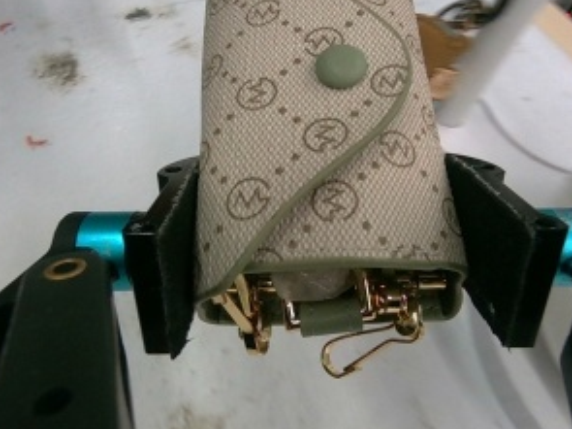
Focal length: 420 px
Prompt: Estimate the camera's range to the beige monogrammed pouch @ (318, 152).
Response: 8.4 centimeters

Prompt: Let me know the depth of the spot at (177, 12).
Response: 28.4 centimeters

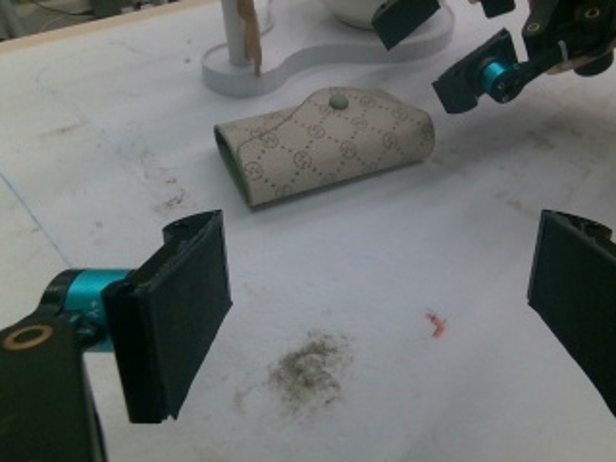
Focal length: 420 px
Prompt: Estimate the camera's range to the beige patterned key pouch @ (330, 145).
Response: 20.6 centimeters

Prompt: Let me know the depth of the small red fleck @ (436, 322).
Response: 16.5 centimeters

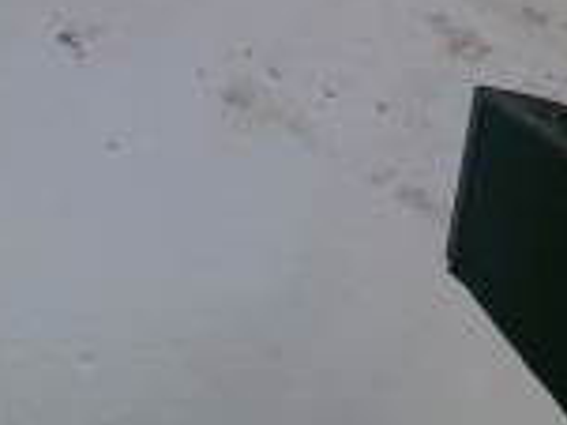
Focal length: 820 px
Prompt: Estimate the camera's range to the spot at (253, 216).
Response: 19.5 centimeters

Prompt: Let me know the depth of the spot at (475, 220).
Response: 11.4 centimeters

